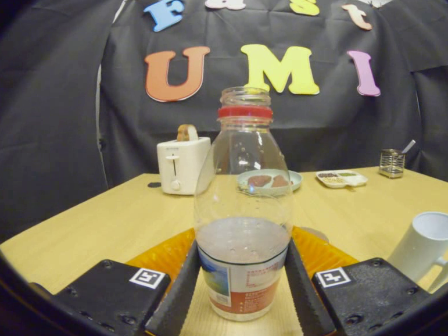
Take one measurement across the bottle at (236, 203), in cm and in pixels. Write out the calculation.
Actual size ≈ 5.5 cm
Edges: (194, 203), (292, 205)
Size in the image = √((292 - 194)² + (205 - 203)²) = 98 px
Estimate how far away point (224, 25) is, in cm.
73.2
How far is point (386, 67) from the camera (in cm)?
74.0
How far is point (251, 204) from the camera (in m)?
0.09
